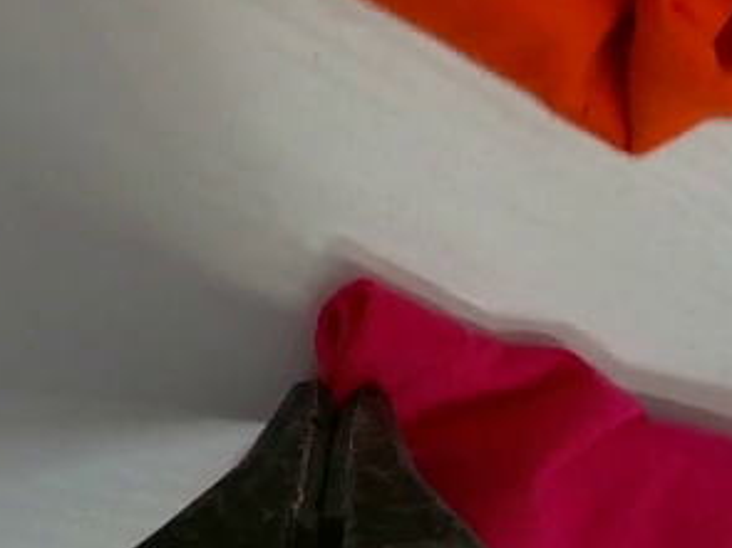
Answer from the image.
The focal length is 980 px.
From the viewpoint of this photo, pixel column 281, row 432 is 11.9 centimetres away.
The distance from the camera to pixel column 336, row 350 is 14.4 centimetres.
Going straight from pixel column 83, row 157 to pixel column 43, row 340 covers 2.7 centimetres.
